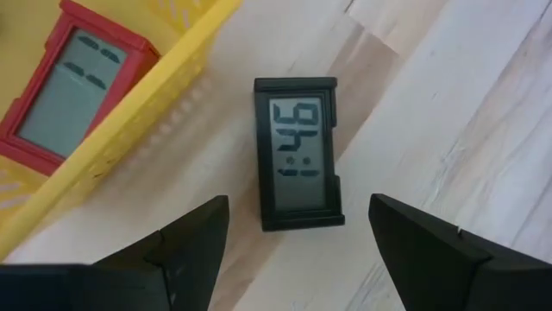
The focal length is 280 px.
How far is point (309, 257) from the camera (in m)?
0.13
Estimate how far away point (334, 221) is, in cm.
11.8
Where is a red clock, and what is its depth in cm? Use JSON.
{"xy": [72, 85], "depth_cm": 10.7}
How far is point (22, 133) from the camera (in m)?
0.11
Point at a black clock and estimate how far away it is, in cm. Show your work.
Position in the image: (297, 154)
Opposite edges: (294, 78), (303, 228)
Size in the image = √((303 - 294)² + (228 - 78)²) = 150 px
True size ≈ 6.2 cm
Distance = focal length × true size / size in the image = 280 × 6.2 / 150 = 11.6 cm
